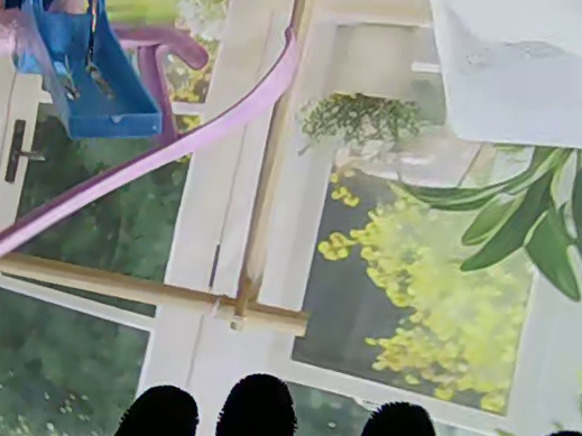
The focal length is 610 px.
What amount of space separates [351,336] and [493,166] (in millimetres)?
184

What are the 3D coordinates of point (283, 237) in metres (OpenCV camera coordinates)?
(-0.010, 0.019, 0.593)

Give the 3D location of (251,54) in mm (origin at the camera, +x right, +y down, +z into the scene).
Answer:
(-42, -158, 613)

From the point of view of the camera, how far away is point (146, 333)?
2.028ft

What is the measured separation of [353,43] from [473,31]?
4.05 inches

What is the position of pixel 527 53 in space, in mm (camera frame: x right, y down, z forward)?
(179, -128, 547)

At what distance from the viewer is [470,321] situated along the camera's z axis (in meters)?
0.546

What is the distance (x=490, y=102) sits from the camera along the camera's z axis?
1.811 ft

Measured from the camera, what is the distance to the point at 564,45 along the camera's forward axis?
540 millimetres

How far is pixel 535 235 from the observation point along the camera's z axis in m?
0.546

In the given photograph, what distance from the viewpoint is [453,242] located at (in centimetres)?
55.9

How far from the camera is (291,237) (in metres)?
0.592

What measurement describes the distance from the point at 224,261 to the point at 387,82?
22.1 centimetres

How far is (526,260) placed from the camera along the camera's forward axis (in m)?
0.545

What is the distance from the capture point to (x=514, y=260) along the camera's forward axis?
1.794 feet

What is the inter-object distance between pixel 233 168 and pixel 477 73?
0.732 ft

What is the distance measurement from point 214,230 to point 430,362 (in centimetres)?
22.8

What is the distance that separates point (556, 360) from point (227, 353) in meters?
0.272
